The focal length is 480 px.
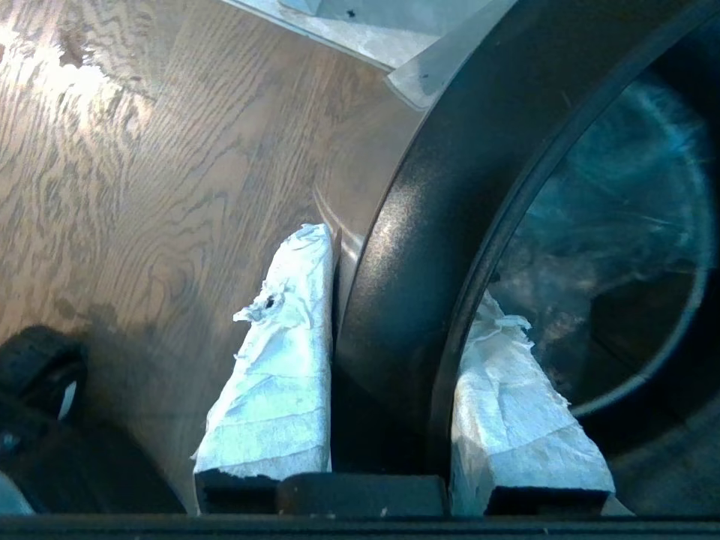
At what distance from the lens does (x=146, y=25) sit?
1.808 feet

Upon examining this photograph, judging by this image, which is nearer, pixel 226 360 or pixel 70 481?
pixel 70 481

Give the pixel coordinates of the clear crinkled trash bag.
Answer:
[602,248]

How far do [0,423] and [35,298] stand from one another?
0.829 ft

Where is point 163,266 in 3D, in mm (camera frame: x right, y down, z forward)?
(-250, -4, 599)

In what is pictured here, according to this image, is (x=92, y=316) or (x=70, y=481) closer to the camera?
(x=70, y=481)

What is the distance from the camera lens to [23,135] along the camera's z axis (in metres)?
0.581

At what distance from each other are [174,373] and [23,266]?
0.802 feet

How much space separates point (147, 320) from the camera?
2.011 ft

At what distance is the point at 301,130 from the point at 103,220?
0.276 metres

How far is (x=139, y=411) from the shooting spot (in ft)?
2.092

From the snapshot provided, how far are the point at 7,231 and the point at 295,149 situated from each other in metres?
0.398

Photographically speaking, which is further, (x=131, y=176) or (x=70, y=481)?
(x=131, y=176)

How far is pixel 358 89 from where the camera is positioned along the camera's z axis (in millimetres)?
550

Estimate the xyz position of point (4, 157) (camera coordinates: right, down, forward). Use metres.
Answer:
(-0.454, -0.144, 0.587)

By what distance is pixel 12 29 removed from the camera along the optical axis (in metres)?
0.559

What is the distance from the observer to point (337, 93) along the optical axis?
553 millimetres

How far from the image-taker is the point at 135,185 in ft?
1.915
